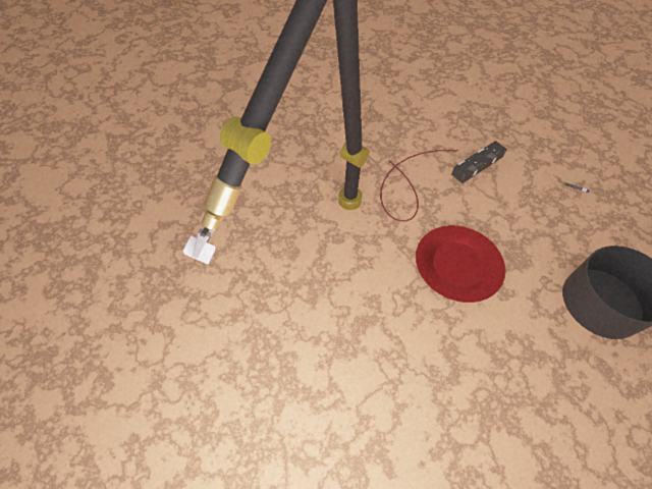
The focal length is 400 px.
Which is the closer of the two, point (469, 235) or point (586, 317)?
point (586, 317)

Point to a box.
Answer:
(478, 162)

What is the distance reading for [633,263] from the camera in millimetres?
998

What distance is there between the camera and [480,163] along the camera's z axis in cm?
122.5

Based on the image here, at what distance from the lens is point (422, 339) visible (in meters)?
0.96

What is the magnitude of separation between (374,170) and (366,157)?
23.9 centimetres

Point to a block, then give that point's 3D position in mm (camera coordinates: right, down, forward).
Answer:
(204, 253), at (-206, 15, 676)

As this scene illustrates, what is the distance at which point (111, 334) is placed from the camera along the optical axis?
3.146 ft

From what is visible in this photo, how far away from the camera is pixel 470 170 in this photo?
1.21 meters

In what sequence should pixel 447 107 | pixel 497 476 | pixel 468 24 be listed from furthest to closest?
pixel 468 24, pixel 447 107, pixel 497 476

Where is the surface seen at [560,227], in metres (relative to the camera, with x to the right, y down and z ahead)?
(0.673, -0.048, 1.146)

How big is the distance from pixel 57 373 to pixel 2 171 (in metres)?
0.72

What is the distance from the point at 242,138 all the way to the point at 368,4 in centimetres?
155.9

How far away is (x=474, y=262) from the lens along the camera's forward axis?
1.08m

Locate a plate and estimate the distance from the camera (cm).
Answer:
[460,264], 107.2 cm

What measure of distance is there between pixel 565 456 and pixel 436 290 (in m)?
0.43

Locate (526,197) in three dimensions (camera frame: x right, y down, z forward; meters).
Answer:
(0.603, -0.143, 1.205)

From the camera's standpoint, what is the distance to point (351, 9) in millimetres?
646

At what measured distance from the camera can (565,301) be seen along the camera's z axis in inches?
39.84

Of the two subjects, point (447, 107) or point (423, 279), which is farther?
point (447, 107)
